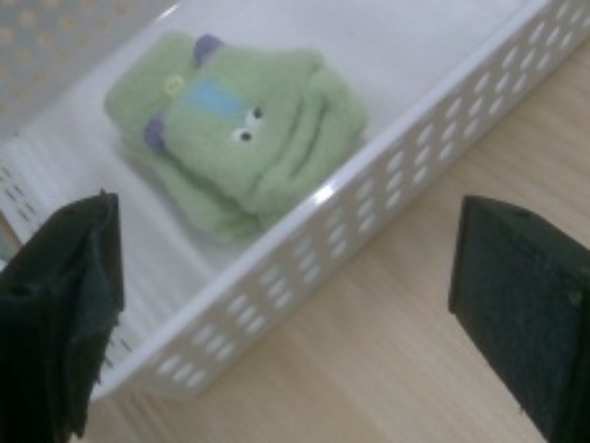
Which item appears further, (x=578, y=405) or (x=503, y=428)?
(x=503, y=428)

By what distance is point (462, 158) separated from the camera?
0.26 m

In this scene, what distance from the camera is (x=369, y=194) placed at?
203 millimetres

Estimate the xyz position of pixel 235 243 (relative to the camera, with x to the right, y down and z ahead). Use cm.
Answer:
(-2.8, 1.0, 25.8)

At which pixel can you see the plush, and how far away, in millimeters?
[238,137], 229 millimeters

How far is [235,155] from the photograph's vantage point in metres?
0.22

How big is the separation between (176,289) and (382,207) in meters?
0.10

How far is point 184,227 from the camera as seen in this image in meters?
0.27

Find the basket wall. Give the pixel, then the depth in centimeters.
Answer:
(410, 155), 20.8 centimeters

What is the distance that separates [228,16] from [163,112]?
104 mm

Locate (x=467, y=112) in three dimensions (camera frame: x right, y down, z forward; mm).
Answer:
(65, -42, 218)

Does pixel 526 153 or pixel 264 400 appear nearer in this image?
pixel 264 400

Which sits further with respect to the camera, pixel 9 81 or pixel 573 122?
pixel 9 81

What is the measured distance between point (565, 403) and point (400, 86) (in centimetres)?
22.1

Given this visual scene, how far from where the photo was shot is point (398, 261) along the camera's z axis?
243mm

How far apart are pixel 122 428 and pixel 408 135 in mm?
166

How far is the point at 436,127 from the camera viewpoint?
20.5 centimetres

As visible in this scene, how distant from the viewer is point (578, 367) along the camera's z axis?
0.07 meters

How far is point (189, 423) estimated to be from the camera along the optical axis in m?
0.23
